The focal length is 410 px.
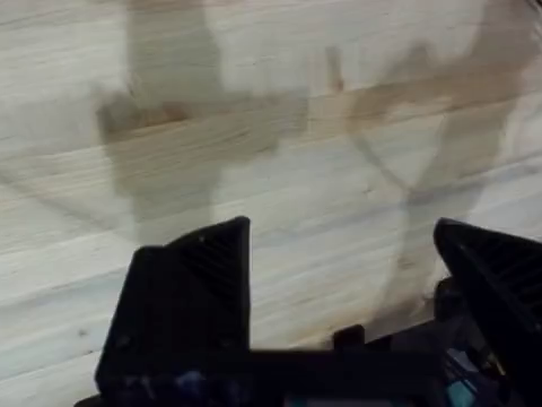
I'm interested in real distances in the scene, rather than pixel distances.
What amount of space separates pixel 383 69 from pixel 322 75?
2.83 inches

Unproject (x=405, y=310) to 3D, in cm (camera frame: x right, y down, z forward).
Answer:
(19.4, 15.4, 60.4)

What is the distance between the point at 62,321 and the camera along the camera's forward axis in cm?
40.9

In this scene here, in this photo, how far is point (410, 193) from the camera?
1.710 feet

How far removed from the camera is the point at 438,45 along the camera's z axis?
0.455m

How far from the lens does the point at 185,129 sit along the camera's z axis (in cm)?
38.5

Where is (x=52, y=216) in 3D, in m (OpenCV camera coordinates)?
(-0.201, 0.012, 0.368)

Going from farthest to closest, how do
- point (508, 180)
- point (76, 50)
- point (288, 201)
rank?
point (508, 180)
point (288, 201)
point (76, 50)

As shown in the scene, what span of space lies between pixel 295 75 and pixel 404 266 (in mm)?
309

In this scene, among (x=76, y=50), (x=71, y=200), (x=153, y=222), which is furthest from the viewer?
(x=153, y=222)

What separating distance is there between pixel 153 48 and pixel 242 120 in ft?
0.342

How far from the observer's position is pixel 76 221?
377 mm

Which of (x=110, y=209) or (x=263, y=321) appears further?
(x=263, y=321)

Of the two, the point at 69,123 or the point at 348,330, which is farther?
the point at 348,330

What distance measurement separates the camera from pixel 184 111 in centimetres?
37.8

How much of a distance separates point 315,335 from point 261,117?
307mm

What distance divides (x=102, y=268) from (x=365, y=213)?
0.306 m

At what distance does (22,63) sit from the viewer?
316 millimetres

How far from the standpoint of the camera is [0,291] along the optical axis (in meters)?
0.374

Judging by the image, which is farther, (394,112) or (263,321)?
(263,321)

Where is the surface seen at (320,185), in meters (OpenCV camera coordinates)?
(0.055, -0.020, 0.466)

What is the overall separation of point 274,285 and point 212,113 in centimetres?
22.1

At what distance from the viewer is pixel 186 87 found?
1.217 feet
